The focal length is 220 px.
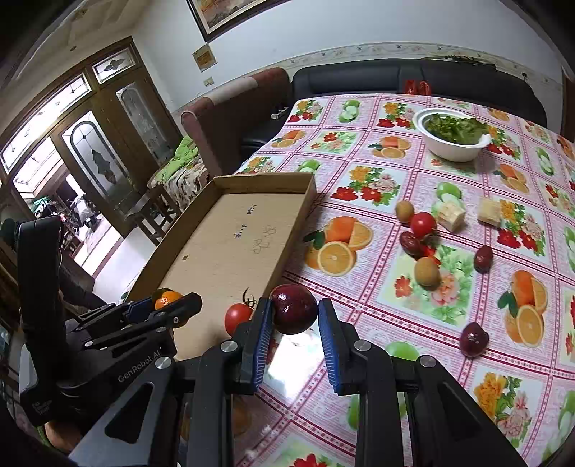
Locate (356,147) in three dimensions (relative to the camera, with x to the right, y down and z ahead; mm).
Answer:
(121, -193, 385)

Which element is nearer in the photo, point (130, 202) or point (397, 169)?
point (397, 169)

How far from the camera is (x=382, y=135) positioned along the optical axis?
15.11 inches

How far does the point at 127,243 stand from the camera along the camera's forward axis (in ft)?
7.404

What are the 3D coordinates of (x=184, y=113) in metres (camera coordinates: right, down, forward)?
(-0.660, -0.809, 1.037)

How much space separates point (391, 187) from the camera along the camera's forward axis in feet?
0.953

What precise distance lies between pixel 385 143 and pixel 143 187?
3.195 meters

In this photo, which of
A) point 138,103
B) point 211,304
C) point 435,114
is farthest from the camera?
point 138,103

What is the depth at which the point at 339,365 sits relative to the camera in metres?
0.066

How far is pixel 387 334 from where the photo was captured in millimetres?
175

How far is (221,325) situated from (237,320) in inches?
1.74

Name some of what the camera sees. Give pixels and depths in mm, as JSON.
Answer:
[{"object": "dark plum", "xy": [294, 313], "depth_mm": 117}, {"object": "worktop", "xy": [395, 323], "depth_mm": 179}]

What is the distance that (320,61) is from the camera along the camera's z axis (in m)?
1.270

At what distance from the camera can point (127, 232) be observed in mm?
2426

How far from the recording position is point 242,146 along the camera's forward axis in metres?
1.345

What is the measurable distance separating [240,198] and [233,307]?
22.8cm

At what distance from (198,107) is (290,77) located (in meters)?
0.954

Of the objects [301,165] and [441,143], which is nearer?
[441,143]
